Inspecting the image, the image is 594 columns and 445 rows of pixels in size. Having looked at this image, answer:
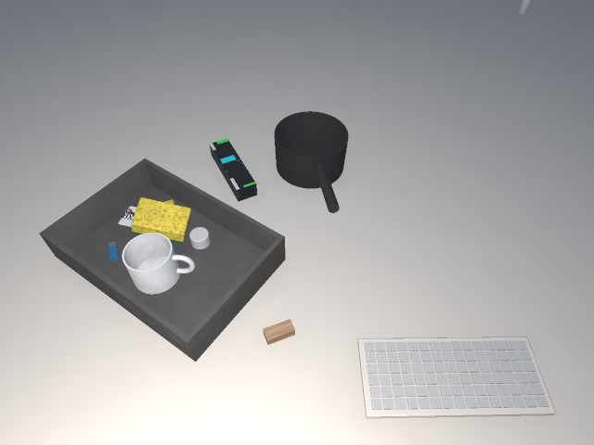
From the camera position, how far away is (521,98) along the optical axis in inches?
49.52

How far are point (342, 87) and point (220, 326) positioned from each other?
82.6 cm

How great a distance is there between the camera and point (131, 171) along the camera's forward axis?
0.931 m

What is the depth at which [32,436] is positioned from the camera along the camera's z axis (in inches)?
26.11

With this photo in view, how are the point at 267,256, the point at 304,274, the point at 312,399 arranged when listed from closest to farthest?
the point at 312,399 → the point at 267,256 → the point at 304,274

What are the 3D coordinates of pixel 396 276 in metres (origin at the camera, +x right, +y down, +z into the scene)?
(0.198, 0.108, 0.855)

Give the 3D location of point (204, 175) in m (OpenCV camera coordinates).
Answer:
(-0.219, -0.111, 1.033)

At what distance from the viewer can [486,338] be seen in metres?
0.757

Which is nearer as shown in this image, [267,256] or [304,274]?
[267,256]

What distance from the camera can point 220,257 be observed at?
877mm

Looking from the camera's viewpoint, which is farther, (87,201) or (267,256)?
(87,201)

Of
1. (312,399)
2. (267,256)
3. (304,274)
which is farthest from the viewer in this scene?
(304,274)

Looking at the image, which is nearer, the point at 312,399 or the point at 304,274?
the point at 312,399

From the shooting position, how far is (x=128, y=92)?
1.249m

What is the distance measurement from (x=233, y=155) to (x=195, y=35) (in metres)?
0.676

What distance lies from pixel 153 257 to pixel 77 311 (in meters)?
0.164

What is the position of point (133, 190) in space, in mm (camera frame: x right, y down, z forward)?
(-360, -70, 961)

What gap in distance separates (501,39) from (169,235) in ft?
4.340

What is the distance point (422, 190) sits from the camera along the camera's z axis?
1.010 metres

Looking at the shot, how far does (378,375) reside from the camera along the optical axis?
71.0 centimetres

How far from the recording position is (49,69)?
4.324 feet

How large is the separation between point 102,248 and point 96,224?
6.3cm

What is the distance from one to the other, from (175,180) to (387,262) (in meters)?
0.472
